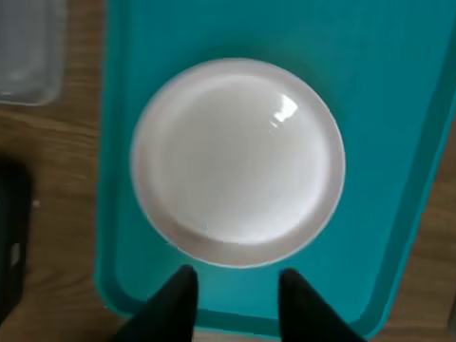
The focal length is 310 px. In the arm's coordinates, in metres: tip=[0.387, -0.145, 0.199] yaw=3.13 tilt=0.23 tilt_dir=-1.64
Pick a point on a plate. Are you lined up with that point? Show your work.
Plate: pixel (238, 161)
Spot straight below the gripper: (235, 160)
Error right in the image ≈ 0.003 m
Error up in the image ≈ -0.002 m
Image right, in the arm's axes = (cos(yaw), sin(yaw)) = (cos(3.13), sin(3.13)) = (-1.000, 0.012)
Image up, in the arm's axes = (-sin(yaw), cos(yaw)) = (-0.012, -1.000)
Move = error right * image right + error up * image up = 0.003 * (-1.000, 0.012) + (-0.002) * (-0.012, -1.000) = (-0.003, 0.002) m
Target = tip + move = (0.387, -0.145) + (-0.003, 0.002) = (0.384, -0.143) m
Length of the move = sqrt((-0.003)^2 + 0.002^2) = 0.004 m
Lined up (within 0.02 m)? 0.004 < 0.02, so yes
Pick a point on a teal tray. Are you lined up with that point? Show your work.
Teal tray: pixel (409, 114)
Spot straight below the gripper: (235, 160)
Error right in the image ≈ 0.159 m
Error up in the image ≈ 0.045 m
Image right, in the arm's axes = (cos(yaw), sin(yaw)) = (cos(3.13), sin(3.13)) = (-1.000, 0.012)
Image up, in the arm's axes = (-sin(yaw), cos(yaw)) = (-0.012, -1.000)
Move = error right * image right + error up * image up = 0.159 * (-1.000, 0.012) + 0.045 * (-0.012, -1.000) = (-0.160, -0.043) m
Target = tip + move = (0.387, -0.145) + (-0.160, -0.043) = (0.227, -0.188) m
Length of the move = sqrt((-0.160)^2 + (-0.043)^2) = 0.166 m
Lined up (within 0.02 m)? 0.166 >= 0.02, so no
